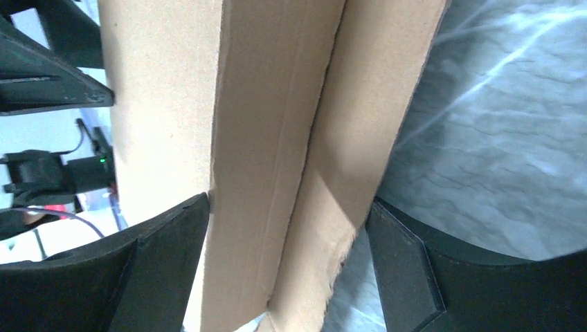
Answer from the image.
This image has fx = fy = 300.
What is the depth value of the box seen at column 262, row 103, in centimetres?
12.6cm
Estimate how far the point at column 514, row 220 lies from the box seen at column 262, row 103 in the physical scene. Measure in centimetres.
10.7cm
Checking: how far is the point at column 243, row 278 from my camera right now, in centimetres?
18.3cm
